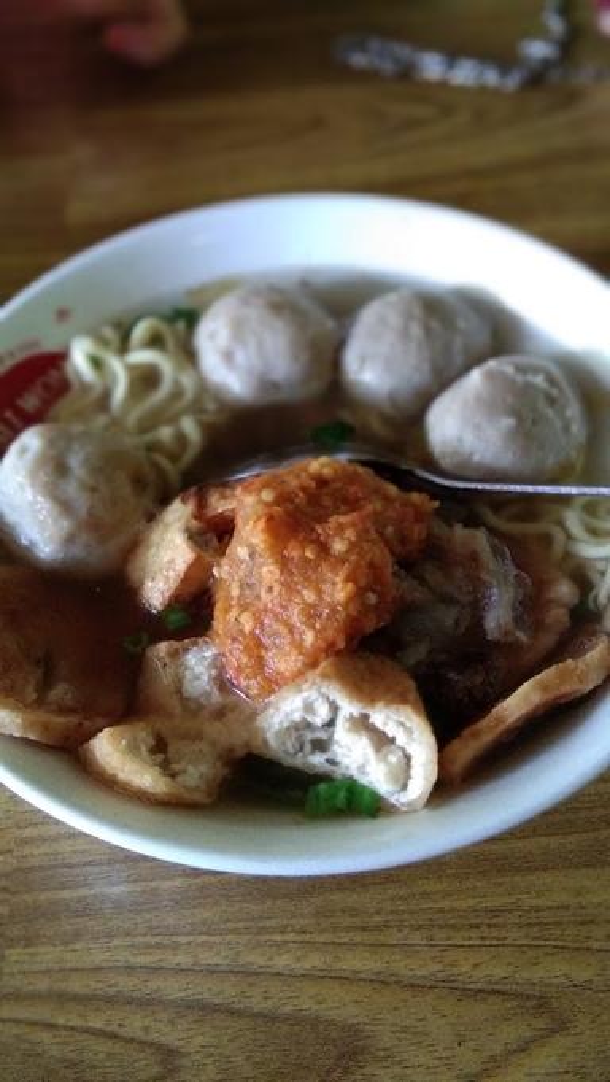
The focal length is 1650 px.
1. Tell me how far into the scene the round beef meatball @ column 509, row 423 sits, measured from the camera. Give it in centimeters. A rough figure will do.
roughly 40 centimetres
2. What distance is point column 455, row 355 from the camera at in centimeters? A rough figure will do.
roughly 42 centimetres
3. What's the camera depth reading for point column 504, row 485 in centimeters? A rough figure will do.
roughly 39 centimetres
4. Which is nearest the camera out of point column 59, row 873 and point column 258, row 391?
point column 59, row 873
